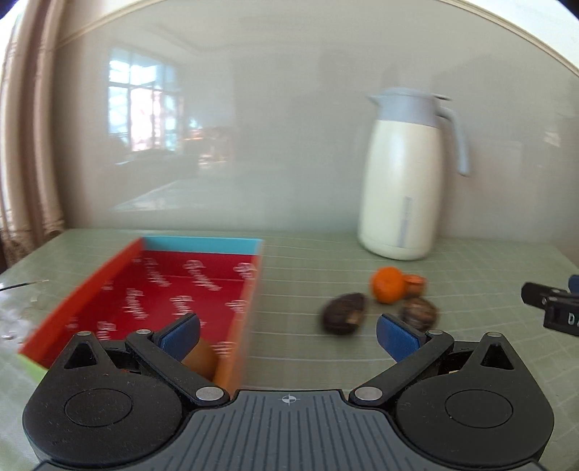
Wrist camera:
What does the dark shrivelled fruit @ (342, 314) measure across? 4.0 cm
